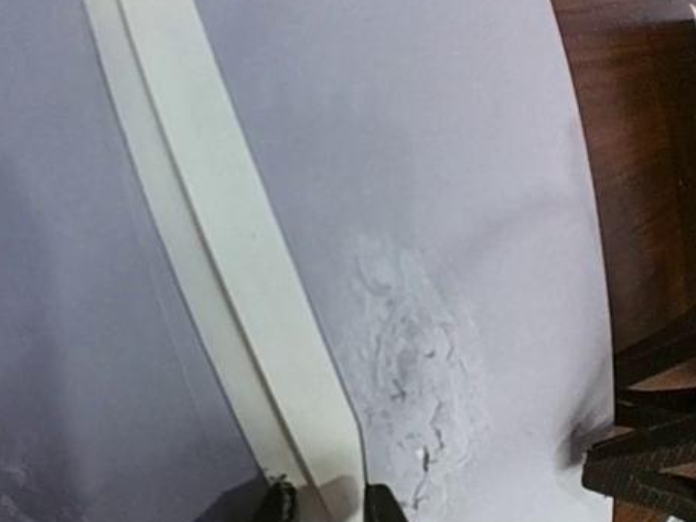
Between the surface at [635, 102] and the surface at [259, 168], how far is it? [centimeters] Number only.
15.5
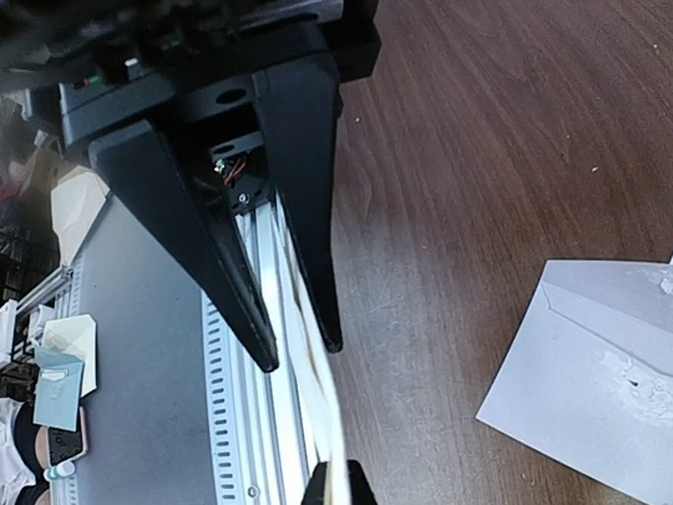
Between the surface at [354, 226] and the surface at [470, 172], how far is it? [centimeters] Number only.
11.7
